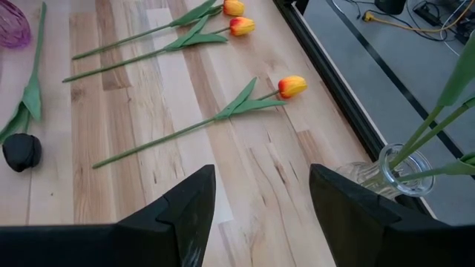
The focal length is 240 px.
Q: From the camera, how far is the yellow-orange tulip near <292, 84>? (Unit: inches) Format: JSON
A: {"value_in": 14.9}
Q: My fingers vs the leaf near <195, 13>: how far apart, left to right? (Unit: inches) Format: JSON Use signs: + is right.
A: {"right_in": -3.9}
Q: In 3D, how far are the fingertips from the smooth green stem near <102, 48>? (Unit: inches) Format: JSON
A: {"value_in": 16.1}
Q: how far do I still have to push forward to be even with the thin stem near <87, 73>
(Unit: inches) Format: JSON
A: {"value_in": 11.1}
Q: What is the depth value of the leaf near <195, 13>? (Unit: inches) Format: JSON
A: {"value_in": 18.0}
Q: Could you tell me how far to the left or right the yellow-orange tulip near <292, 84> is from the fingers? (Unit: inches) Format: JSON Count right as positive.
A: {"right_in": 2.8}
